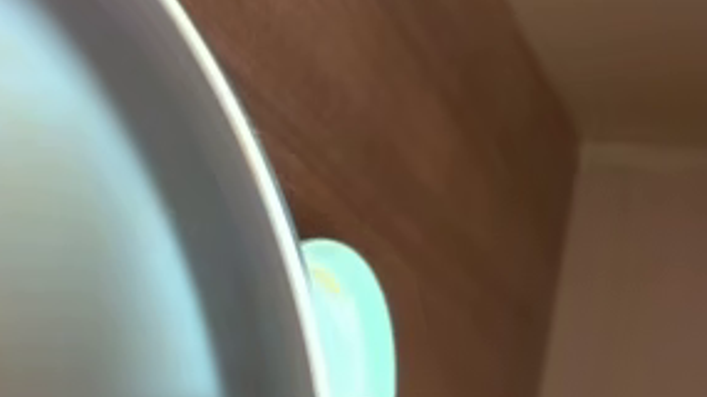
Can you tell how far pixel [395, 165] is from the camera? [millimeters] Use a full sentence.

The camera is separated from pixel [395, 165] by 525 mm.

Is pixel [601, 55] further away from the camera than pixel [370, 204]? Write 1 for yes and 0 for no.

1

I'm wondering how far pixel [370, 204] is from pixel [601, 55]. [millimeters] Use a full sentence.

Going straight from pixel [601, 55] to pixel [370, 204] covers 328 mm.

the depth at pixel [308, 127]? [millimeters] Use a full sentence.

In this image, the depth of pixel [308, 127] is roughly 435 mm.

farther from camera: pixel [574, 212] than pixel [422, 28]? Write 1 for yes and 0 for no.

1

